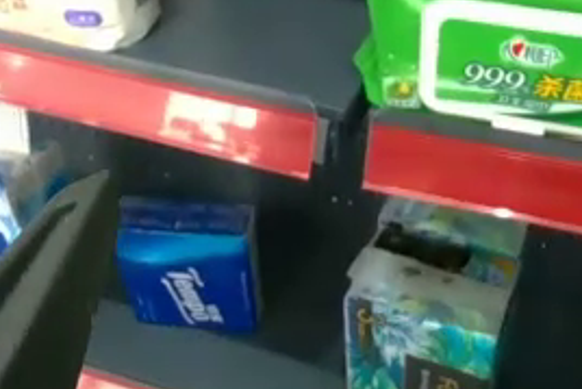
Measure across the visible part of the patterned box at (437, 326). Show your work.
Actual size ≈ 12.9 cm
Opposite edges: (345, 305), (497, 340)
Size in the image = √((497 - 345)² + (340 - 305)²) = 156 px
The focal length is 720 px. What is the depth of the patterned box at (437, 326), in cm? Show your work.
Distance = focal length × actual size / size in the image = 720 × 12.9 / 156 = 59.5 cm
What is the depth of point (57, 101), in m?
0.482
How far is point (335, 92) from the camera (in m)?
0.430
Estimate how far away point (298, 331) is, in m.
0.810
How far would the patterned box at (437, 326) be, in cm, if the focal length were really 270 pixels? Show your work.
Distance = focal length × actual size / size in the image = 270 × 12.9 / 156 = 22.3 cm
